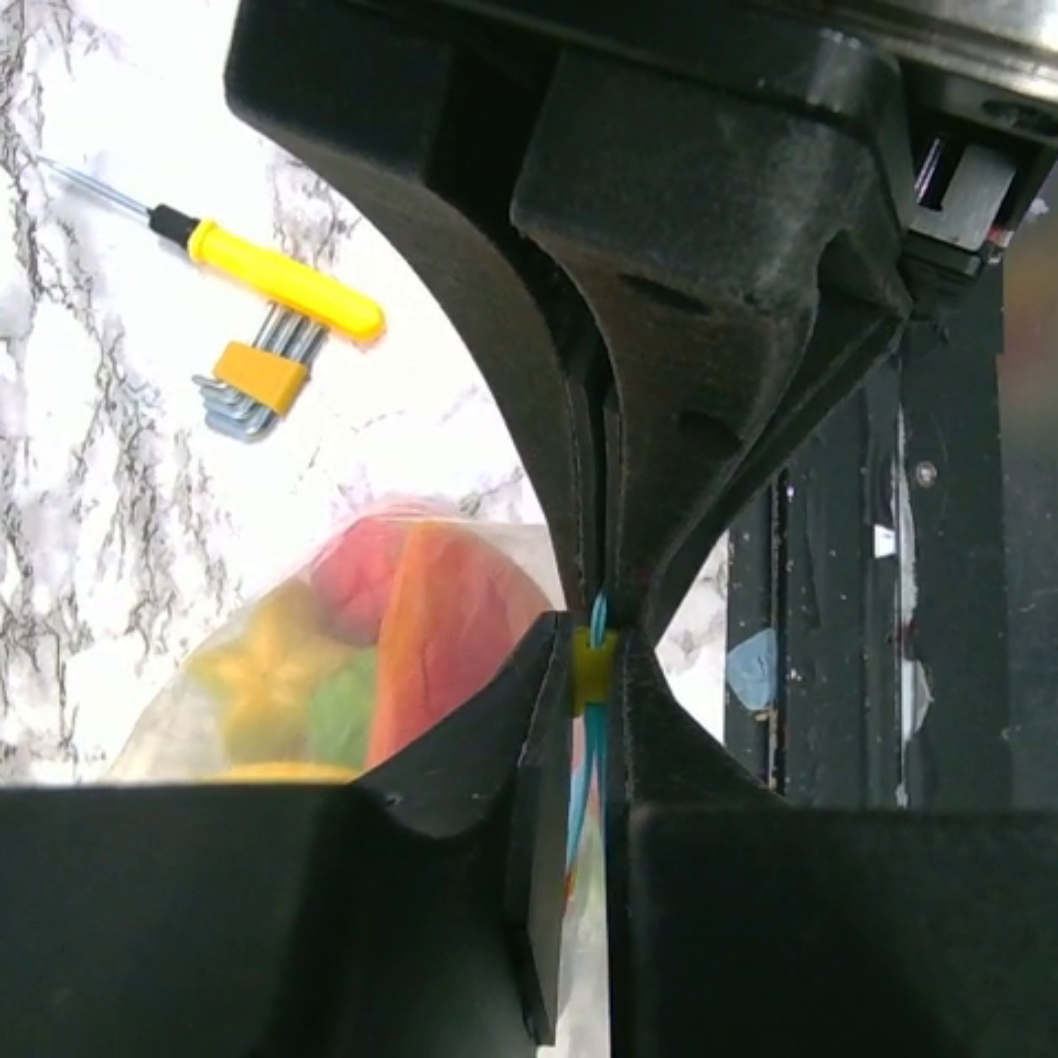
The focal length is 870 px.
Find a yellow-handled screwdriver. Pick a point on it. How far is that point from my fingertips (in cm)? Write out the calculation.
Where the fingertips would meet: at (588, 648), depth ≈ 14.9 cm
Yellow-handled screwdriver: at (278, 276), depth ≈ 35.9 cm
Ahead = object depth - fingertip depth = 35.9 - 14.9 = 21.0 cm
Right of the fingertips ≈ -13.9 cm
Down from the fingertips ≈ -12.9 cm
Distance = sqrt(ahead^2 + right^2 + down^2) = sqrt(21.0^2 + (-13.9)^2 + (-12.9)^2) = 28.3 cm
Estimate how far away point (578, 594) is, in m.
0.15
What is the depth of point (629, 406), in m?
0.10
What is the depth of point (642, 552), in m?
0.13
